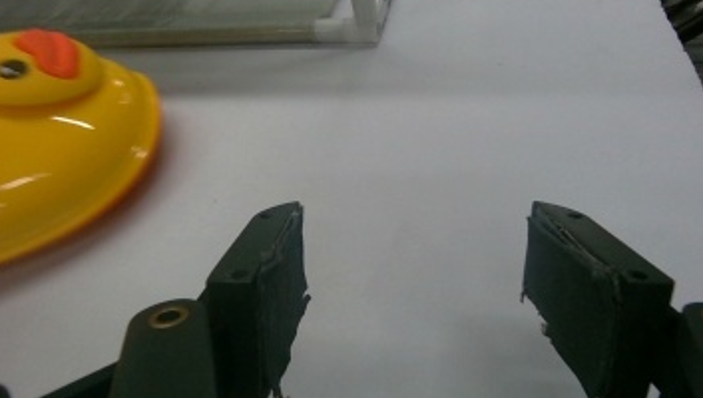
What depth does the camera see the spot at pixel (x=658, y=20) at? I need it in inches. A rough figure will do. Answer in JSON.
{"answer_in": 8}

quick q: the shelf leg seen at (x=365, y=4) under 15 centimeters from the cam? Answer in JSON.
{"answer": false}

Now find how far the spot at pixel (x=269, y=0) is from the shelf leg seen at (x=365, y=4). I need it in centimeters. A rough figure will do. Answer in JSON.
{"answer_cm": 9}

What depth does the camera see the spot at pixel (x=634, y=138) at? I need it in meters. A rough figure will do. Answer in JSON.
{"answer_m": 0.16}

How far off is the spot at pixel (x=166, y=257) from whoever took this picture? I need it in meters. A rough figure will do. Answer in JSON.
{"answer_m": 0.17}

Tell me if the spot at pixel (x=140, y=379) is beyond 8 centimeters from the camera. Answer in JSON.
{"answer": false}

